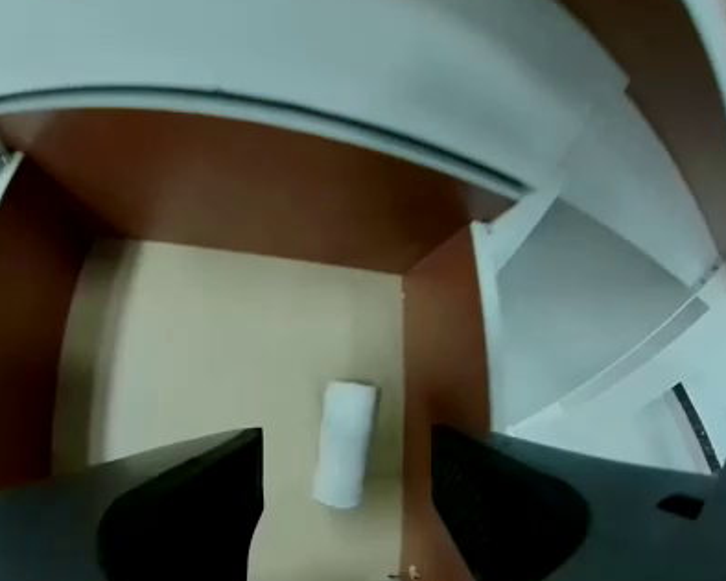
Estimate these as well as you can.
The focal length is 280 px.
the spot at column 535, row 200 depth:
6 inches.
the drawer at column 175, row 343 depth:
8 inches.
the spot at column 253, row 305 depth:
9 inches.
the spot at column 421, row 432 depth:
8 inches.
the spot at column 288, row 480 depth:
8 inches.
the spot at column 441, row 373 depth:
8 inches.
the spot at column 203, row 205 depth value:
7 inches.
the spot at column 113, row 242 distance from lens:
8 inches.
